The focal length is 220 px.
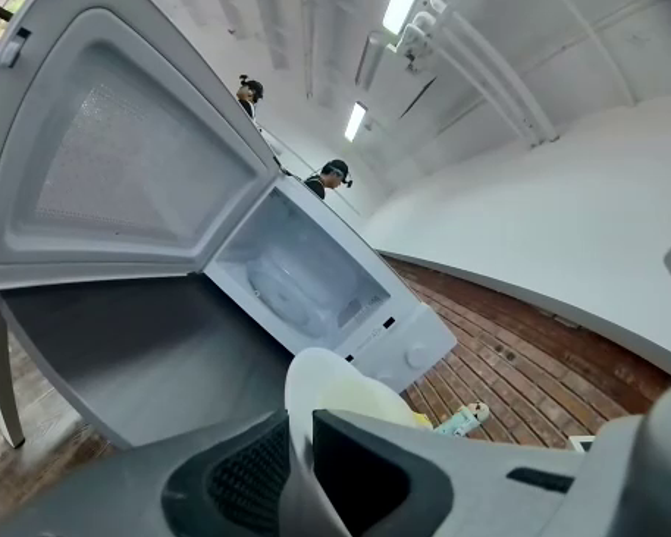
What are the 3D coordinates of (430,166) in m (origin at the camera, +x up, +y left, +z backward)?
(1.624, -1.524, -3.404)

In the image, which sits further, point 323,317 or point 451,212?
point 451,212

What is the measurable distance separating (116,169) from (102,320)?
0.487 feet

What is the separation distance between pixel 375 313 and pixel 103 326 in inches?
15.47

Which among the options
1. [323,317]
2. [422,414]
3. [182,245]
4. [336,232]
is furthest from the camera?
[422,414]

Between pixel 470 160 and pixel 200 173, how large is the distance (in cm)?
314.8

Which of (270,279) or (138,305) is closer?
(138,305)

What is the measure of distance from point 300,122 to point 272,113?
0.639 metres

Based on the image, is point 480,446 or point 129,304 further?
point 129,304

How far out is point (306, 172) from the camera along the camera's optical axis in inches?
180.55

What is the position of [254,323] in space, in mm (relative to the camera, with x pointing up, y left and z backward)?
(-105, 155, -400)

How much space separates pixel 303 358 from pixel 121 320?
0.684ft

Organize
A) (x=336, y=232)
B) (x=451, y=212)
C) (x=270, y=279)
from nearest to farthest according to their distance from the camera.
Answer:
1. (x=336, y=232)
2. (x=270, y=279)
3. (x=451, y=212)

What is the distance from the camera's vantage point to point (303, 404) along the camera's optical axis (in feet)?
0.359

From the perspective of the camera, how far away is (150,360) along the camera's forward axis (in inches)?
6.48

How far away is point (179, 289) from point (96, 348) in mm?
178

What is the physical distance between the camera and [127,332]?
6.41 inches

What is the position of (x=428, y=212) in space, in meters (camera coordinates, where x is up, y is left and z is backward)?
(0.620, -1.000, -2.390)

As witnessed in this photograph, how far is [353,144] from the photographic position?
4586 mm

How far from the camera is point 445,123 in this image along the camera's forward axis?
2521 millimetres

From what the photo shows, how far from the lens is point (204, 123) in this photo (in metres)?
0.180

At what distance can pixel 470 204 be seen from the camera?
1.720 m

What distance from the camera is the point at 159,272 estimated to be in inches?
10.14
